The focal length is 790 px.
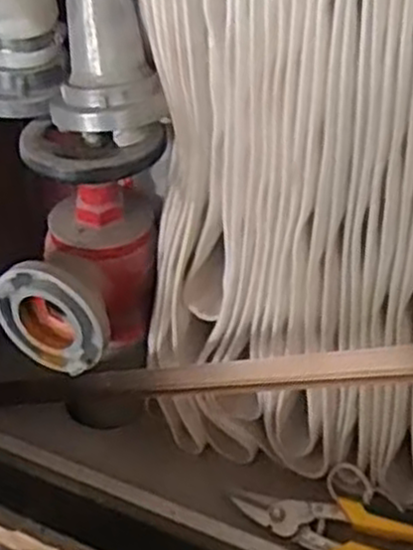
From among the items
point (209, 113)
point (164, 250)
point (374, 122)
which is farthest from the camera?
point (164, 250)

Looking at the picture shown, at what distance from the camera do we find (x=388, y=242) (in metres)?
0.58

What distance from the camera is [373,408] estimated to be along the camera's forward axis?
2.244 feet

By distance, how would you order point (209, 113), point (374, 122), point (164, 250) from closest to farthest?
point (374, 122)
point (209, 113)
point (164, 250)

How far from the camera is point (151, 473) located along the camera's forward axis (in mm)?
763

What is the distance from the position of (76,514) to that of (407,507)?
0.999 feet

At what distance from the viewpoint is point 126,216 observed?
0.69 metres

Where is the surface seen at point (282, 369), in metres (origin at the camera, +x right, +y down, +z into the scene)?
(0.054, 0.067, 0.576)

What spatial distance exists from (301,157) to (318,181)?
0.072ft

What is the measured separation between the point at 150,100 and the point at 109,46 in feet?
0.18

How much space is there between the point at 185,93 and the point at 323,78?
108 millimetres

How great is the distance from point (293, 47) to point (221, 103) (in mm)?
74

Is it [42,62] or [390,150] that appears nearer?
[390,150]

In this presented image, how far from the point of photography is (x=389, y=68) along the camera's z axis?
498 mm

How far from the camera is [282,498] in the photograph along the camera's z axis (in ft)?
2.35

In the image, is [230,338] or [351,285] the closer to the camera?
[351,285]

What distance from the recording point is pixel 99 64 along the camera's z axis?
608 mm

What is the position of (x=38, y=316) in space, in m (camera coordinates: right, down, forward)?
(-0.144, 0.035, 0.673)

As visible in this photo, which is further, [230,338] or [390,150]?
[230,338]

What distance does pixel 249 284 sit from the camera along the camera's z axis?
0.65 metres

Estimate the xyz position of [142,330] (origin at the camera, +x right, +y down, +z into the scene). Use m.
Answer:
(-0.059, 0.050, 0.725)

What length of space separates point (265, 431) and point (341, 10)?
418 mm

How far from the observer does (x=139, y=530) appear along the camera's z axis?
769 mm
